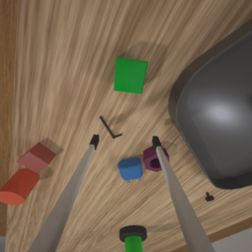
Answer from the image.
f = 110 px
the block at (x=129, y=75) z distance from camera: 11 centimetres
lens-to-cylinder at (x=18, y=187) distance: 18 centimetres
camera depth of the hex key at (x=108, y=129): 17 centimetres
